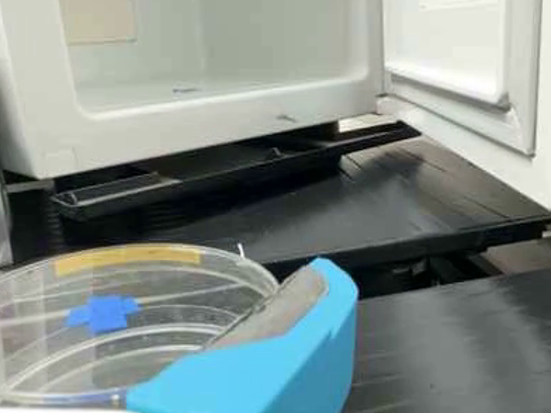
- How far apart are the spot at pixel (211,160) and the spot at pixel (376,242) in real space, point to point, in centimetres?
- I'd say 17.8 centimetres.
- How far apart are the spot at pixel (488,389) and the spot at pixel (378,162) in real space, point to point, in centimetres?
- I'd say 34.7 centimetres.
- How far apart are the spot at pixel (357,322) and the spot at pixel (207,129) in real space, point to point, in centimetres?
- I'd say 25.4 centimetres.
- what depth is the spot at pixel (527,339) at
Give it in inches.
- The depth is 8.6 inches.
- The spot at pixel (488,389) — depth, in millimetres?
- The camera is 192 millimetres from the spot at pixel (488,389).
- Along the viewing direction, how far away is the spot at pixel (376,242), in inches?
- The camera is 13.5 inches from the spot at pixel (376,242).
